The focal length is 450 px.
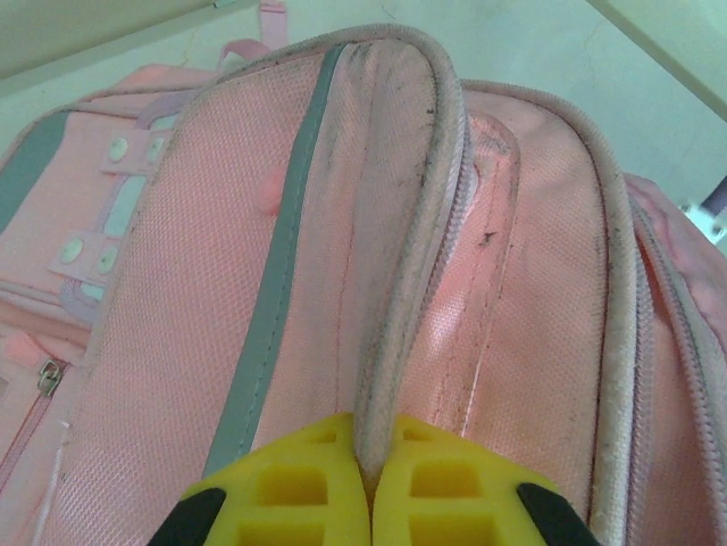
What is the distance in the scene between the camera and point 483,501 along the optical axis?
60 mm

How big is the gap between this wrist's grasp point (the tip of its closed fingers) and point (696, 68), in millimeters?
658

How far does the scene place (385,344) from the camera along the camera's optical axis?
0.248 feet

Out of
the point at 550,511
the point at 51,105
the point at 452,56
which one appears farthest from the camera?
the point at 452,56

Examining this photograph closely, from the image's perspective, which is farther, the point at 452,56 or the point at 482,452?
the point at 452,56

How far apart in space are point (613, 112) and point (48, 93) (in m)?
0.540

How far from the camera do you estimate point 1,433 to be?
0.717ft

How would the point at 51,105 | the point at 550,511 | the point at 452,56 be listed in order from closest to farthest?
the point at 550,511, the point at 51,105, the point at 452,56

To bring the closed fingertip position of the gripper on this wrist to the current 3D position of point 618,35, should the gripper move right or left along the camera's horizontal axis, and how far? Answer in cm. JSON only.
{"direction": "right", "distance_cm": 30.3}

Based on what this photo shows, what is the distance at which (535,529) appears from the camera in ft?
0.177

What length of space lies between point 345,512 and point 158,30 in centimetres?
47.5

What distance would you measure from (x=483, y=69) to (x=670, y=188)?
0.225 m

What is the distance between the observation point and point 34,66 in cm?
37.4

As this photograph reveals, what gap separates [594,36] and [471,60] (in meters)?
0.177

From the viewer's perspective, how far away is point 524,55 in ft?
1.588

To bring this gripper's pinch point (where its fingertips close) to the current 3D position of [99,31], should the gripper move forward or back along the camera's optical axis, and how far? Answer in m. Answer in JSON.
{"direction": "forward", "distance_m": 0.300}

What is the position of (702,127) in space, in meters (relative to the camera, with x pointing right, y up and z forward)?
(0.378, 0.161, 0.493)

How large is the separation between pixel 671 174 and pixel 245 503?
0.532 meters

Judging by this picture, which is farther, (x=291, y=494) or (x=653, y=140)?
(x=653, y=140)

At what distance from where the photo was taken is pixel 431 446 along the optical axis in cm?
7.5

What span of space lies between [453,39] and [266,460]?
50.1 cm

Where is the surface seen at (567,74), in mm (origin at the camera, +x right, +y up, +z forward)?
(223, 216, 485)

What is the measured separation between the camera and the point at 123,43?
1.299 feet

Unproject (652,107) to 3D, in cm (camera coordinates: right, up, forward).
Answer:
(32.0, 18.3, 49.0)

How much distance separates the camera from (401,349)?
7.6 cm

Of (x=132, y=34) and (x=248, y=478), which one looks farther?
(x=132, y=34)

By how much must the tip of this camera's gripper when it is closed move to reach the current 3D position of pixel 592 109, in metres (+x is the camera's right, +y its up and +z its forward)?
(0.241, 0.207, 0.377)
